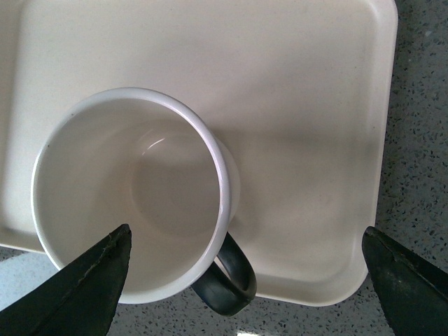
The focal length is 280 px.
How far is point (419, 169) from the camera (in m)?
0.183
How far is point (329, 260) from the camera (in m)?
0.189
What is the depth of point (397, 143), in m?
0.186
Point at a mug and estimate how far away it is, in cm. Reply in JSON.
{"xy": [131, 157], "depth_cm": 20.4}
